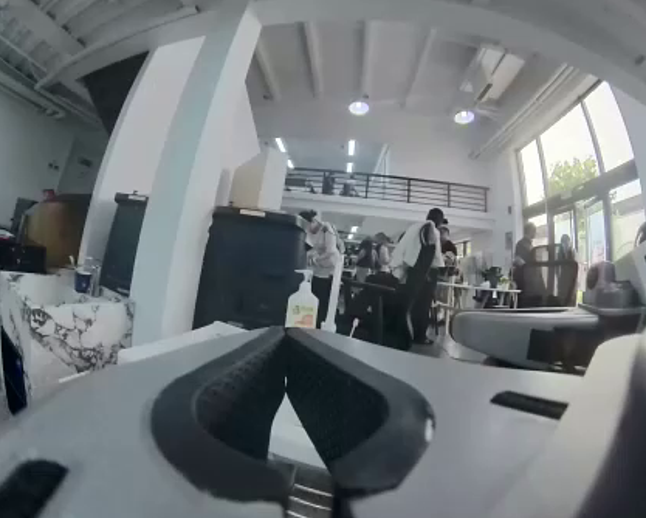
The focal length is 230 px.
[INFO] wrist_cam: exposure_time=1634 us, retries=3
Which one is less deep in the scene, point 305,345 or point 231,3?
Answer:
Point 305,345.
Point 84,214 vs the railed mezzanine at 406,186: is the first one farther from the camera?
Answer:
No.
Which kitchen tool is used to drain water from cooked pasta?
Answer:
A colander
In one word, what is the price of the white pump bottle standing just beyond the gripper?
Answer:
Unknown
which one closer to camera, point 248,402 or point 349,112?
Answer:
Point 248,402.
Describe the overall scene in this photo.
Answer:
A wide-angle view looks past a dark gripper into a bright, high-ceilinged indoor space with tall windows on the right. A pump bottle stands just beyond the gripper tips, with large dark containers and a pale pillar to the left. Several people are gathered in the background, below an upper level with a railing.
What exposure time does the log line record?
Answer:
1634 us
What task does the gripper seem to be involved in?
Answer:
Possibly reaching for the pump bottle, though it's not certain
